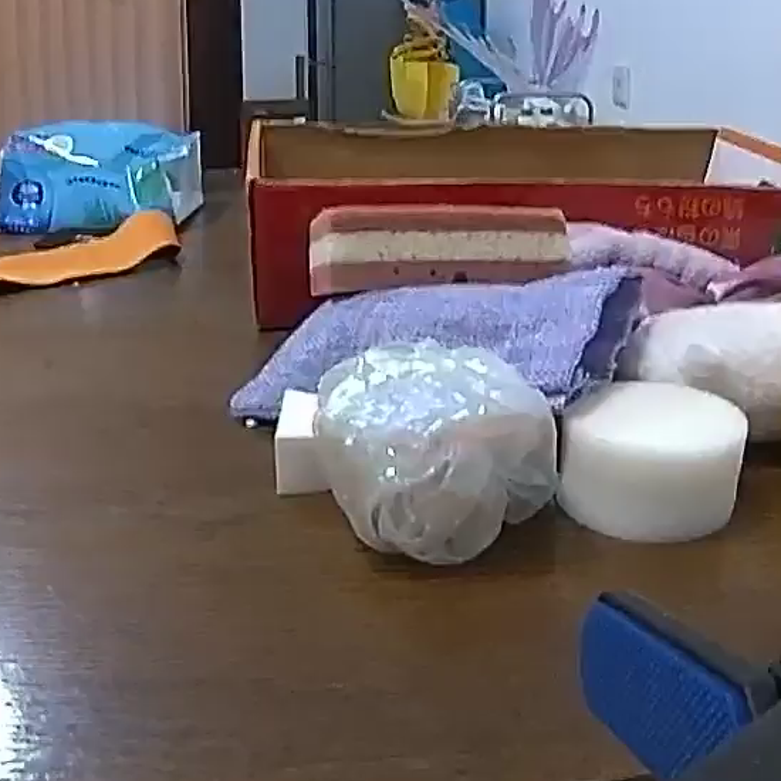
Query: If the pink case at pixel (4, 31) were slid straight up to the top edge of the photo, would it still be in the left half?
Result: yes
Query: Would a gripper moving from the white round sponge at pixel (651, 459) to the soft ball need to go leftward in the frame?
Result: yes
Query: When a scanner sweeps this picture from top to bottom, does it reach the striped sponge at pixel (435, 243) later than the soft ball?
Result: no
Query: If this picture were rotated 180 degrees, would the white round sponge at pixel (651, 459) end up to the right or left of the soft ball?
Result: left
